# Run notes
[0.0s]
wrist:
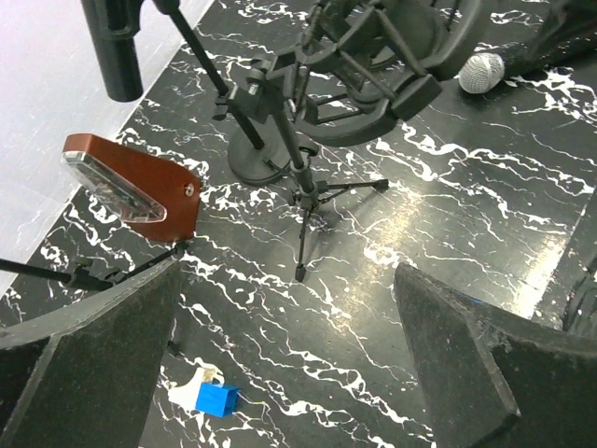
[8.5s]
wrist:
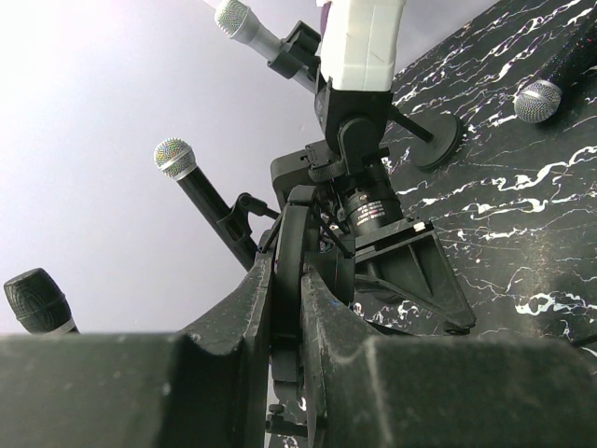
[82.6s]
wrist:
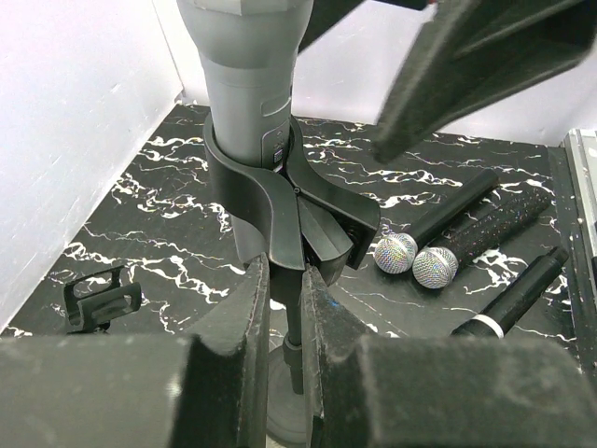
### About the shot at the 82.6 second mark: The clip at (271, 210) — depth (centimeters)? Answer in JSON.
{"value_cm": 14.5}

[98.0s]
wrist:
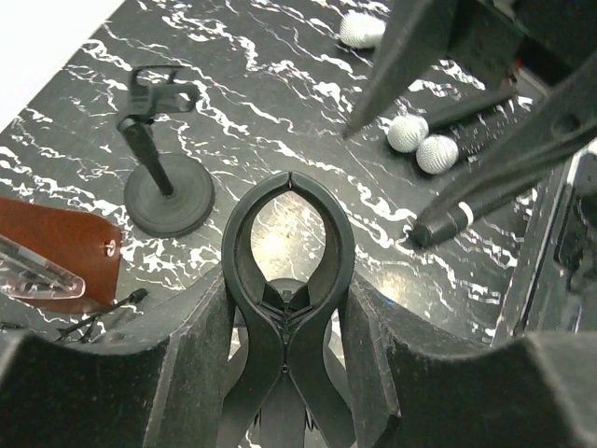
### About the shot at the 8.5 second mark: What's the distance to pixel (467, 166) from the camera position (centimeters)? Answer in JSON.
{"value_cm": 58.4}

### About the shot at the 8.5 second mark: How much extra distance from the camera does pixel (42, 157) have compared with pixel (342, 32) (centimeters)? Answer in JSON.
{"value_cm": 38.3}

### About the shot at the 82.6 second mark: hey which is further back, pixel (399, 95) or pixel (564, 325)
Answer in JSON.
{"value": "pixel (564, 325)"}

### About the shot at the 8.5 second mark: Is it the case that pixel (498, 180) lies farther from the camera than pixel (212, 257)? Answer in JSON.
{"value": false}

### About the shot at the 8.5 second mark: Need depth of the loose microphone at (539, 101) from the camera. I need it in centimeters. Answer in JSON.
{"value_cm": 46.7}

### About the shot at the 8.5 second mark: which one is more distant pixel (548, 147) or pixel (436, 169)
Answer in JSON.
{"value": "pixel (436, 169)"}

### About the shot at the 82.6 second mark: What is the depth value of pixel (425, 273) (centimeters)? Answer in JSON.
{"value_cm": 44.8}

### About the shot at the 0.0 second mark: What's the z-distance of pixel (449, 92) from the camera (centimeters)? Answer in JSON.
{"value_cm": 52.1}

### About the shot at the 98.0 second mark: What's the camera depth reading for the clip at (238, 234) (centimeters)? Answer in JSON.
{"value_cm": 11.7}

